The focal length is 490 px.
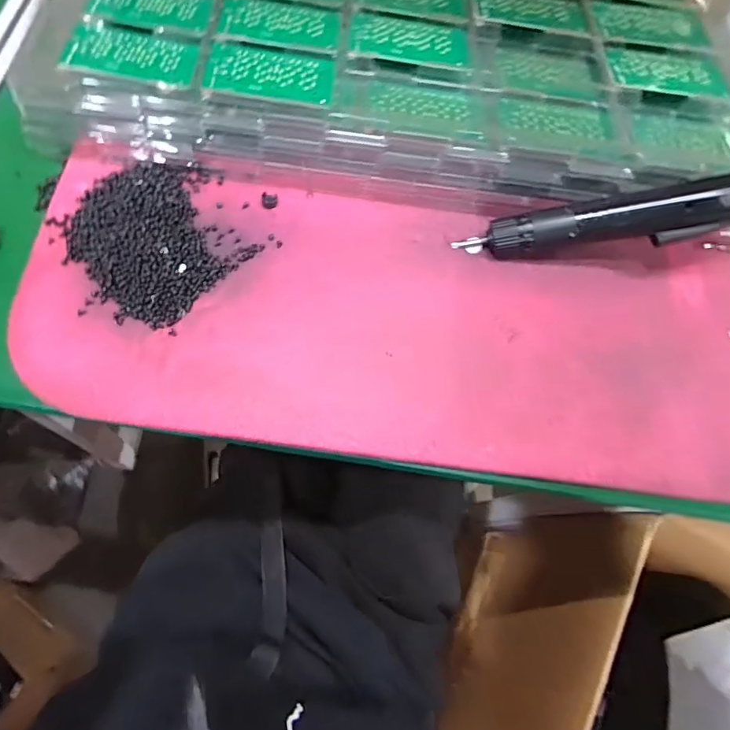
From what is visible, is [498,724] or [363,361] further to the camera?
[498,724]

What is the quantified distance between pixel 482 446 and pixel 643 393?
0.483 feet

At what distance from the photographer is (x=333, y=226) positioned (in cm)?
42.2

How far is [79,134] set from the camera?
394 millimetres

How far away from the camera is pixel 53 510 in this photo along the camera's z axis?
960 millimetres

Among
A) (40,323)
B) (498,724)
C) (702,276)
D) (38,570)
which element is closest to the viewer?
(40,323)

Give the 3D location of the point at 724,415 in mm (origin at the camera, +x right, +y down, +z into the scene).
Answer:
(273, 35, 444)

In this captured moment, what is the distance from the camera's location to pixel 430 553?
481mm

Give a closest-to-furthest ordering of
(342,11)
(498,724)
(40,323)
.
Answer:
(40,323), (342,11), (498,724)

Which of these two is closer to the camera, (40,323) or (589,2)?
(40,323)

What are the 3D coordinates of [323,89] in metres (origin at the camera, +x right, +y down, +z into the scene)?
(-0.036, -0.231, 0.388)

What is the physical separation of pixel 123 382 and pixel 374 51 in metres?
0.35

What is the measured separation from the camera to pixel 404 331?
0.41 metres

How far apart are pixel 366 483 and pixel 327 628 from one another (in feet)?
0.48

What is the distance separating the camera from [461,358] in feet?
1.34

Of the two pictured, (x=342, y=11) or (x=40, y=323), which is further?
(x=342, y=11)

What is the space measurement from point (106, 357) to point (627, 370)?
416 millimetres

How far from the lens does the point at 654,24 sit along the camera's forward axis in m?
0.50

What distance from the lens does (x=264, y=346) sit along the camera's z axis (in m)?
0.38

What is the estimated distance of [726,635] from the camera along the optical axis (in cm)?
69.8

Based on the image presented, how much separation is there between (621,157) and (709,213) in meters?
0.08

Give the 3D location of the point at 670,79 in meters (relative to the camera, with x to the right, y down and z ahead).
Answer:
(0.266, -0.259, 0.468)
